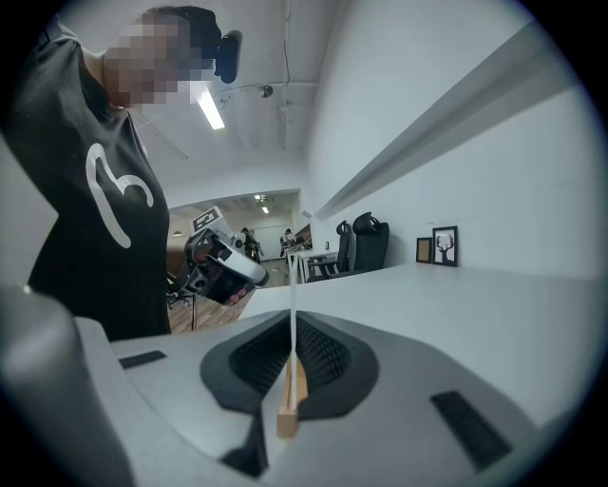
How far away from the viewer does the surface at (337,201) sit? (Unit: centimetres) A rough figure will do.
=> 184
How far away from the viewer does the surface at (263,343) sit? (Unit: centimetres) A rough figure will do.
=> 8
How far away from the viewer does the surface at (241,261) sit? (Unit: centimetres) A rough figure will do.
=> 20
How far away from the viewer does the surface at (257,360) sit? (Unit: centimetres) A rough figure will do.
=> 7
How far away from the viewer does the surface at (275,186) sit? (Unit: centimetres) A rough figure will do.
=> 277
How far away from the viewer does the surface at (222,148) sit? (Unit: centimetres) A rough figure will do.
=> 257
